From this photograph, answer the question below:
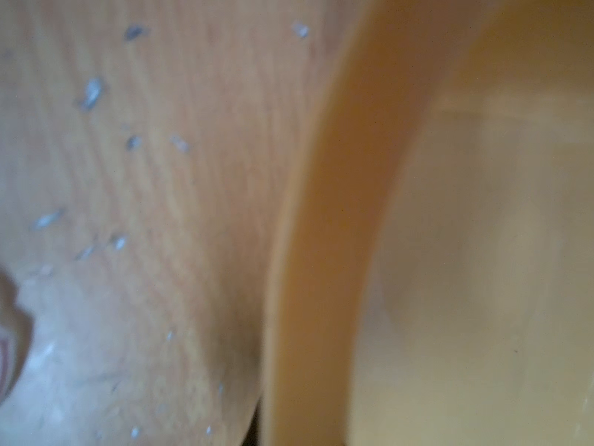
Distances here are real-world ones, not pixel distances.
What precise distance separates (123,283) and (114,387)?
0.036 m

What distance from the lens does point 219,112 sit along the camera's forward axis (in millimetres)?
76

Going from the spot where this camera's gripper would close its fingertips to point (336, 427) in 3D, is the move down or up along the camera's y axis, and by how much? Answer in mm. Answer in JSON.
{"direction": "down", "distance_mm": 32}

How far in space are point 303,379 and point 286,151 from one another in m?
0.085

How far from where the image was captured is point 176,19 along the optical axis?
68 millimetres

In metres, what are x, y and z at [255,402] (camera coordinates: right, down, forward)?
(-0.017, 0.070, 0.103)

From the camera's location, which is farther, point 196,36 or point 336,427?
point 336,427

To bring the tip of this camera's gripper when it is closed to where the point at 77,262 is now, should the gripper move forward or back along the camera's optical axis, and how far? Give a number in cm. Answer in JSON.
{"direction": "back", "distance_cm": 2.7}

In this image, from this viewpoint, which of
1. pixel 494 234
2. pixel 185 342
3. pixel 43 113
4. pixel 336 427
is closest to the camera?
pixel 43 113

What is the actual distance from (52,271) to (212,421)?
77 mm

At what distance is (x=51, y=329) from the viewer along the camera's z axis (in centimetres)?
6.8

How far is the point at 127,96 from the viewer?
0.216 feet

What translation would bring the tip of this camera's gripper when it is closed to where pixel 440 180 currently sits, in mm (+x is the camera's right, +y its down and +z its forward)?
(72, -69, 24)

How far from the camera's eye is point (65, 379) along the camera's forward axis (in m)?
0.073

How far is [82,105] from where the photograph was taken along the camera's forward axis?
63 millimetres

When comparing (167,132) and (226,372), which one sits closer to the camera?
(167,132)

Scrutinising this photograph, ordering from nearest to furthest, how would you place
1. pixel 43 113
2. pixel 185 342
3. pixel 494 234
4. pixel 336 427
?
pixel 43 113
pixel 185 342
pixel 336 427
pixel 494 234

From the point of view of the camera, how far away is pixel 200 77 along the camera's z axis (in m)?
0.072

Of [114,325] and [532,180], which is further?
[532,180]

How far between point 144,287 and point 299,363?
0.068 metres

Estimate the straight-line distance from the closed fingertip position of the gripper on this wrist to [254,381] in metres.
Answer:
0.016

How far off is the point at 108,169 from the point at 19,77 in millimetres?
27

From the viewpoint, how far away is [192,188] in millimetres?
77

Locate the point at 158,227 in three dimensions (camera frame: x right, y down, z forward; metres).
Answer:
(-0.043, 0.001, 0.075)

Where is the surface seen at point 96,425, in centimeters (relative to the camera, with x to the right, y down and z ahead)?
(-6.9, 6.5, 8.1)

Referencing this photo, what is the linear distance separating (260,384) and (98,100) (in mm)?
108

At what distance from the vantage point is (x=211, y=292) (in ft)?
0.278
